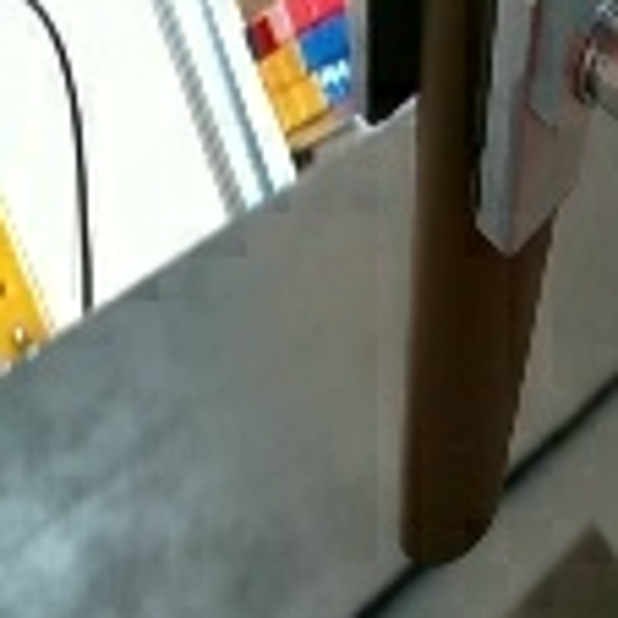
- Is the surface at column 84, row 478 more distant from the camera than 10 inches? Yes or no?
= yes
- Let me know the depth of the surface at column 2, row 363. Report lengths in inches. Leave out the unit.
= 21.2
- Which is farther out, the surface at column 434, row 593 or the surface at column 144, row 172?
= surface at column 144, row 172
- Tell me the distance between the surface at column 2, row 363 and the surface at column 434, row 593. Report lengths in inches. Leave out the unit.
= 11.2
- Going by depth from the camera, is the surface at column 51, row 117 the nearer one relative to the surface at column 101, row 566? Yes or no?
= no
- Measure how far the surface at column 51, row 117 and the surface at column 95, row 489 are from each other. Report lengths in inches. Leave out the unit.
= 8.8
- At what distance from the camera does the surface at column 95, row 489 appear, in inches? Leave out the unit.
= 17.7
